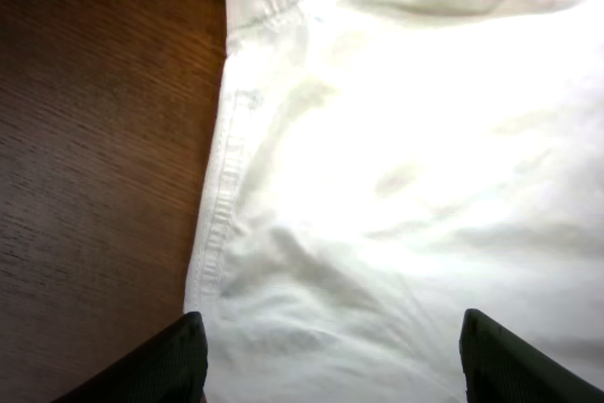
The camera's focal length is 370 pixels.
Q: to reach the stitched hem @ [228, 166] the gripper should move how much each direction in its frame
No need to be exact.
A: 4 cm left, 2 cm up and 7 cm forward
